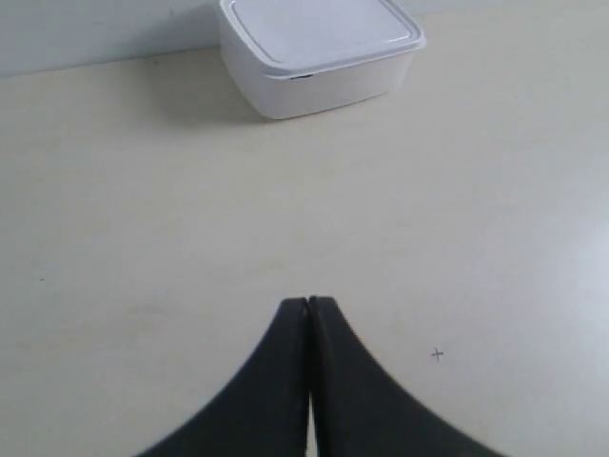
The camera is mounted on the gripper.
(1) Advance the TCP 60 cm along its approach direction: would it remain short of the white container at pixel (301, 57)? Yes or no?
Solution: No
(2) Could you work out how far sideways the hand has to go to line up with the white container, in cm?
Solution: For the white container: 0.3 cm to the left.
